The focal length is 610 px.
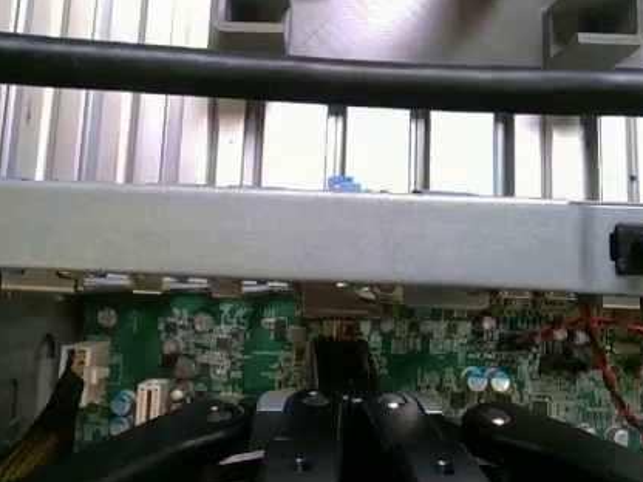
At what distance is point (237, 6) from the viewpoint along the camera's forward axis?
262 millimetres

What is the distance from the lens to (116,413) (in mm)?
252

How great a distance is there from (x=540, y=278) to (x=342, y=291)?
0.054 meters

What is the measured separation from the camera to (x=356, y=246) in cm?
11.0

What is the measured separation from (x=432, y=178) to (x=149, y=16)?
0.514 feet

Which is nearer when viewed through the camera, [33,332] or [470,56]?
[33,332]

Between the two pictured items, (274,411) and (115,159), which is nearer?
(274,411)

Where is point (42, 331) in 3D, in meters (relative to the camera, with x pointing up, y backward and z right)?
(-0.036, -0.240, -0.111)

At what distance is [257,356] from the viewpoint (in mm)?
260

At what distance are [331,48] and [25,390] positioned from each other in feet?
0.645

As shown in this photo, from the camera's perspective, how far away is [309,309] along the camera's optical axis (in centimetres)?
15.7

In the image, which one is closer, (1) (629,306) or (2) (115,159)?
(1) (629,306)

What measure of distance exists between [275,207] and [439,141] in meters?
0.193

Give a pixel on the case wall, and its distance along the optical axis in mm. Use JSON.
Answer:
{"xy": [263, 229], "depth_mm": 110}

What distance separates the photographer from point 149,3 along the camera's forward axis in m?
0.285

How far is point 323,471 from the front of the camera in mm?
90

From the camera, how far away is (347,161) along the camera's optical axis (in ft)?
0.937

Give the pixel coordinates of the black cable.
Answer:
(263, 78)

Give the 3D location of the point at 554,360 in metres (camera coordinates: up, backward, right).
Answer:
(-0.049, -0.257, 0.095)
